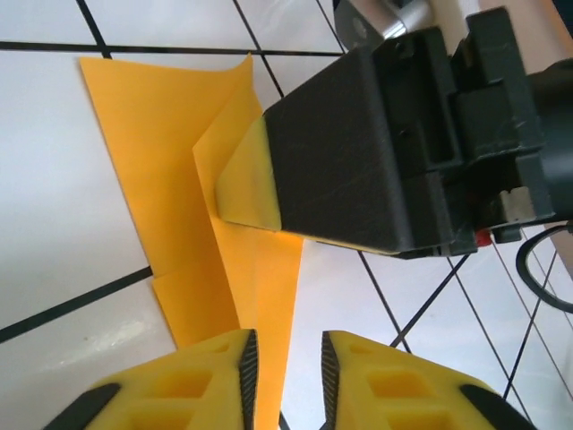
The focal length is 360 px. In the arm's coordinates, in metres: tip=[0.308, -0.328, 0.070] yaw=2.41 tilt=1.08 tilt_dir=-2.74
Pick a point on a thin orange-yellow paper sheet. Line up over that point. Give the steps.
Thin orange-yellow paper sheet: pixel (174, 124)
Going straight down, the gripper lands at: (190, 360)
Error right in the picture ≈ -0.024 m
Error up in the picture ≈ 0.103 m
Picture right, in the arm's axes = (cos(yaw), sin(yaw)) = (cos(2.41), sin(2.41)) = (-0.744, 0.668)
Picture up, in the arm's axes = (-sin(yaw), cos(yaw)) = (-0.668, -0.744)
Move = error right × picture right + error up × picture up = -0.024 × (-0.744, 0.668) + 0.103 × (-0.668, -0.744) = (-0.051, -0.093) m
Goal = tip + move = (0.308, -0.328) + (-0.051, -0.093) = (0.257, -0.421) m
Distance to move = √((-0.051)² + (-0.093)²) = 0.106 m
Lined up before the move (within 0.02 m)? 0.106 ≥ 0.02, so no
